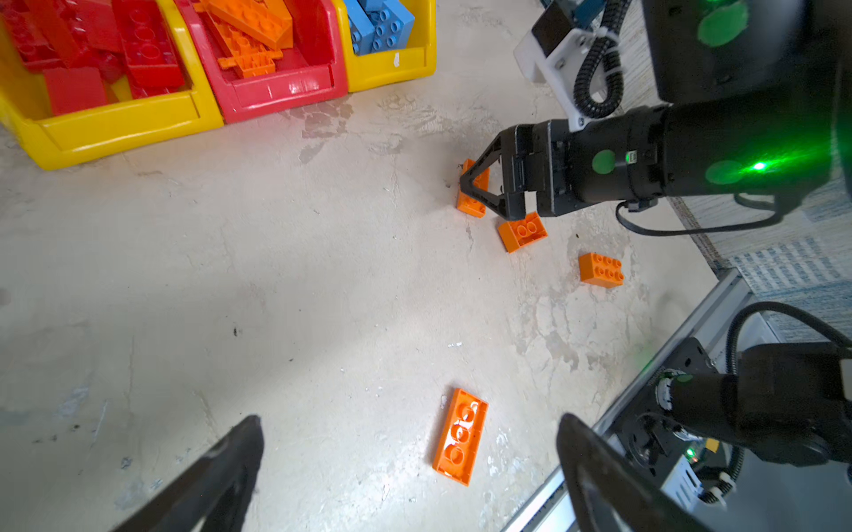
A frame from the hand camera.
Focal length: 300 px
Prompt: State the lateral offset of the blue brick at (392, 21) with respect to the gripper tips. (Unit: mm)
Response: left by 20 millimeters

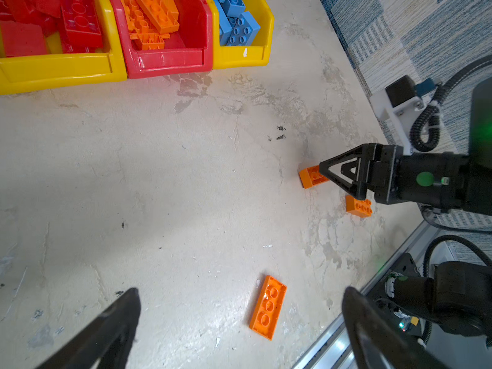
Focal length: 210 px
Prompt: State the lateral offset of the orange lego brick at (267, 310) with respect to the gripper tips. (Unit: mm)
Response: right by 33 millimeters

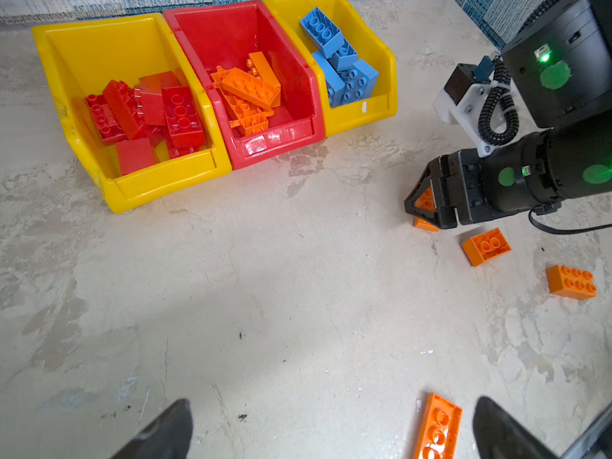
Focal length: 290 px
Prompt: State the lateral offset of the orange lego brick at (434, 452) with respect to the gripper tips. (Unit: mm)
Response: right by 91 millimeters

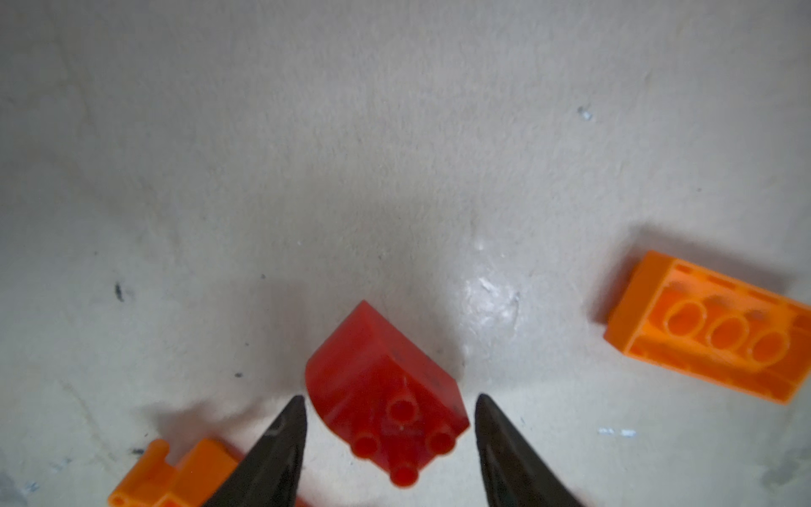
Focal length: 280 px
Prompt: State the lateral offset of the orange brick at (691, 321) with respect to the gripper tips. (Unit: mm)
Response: right by 97 millimeters

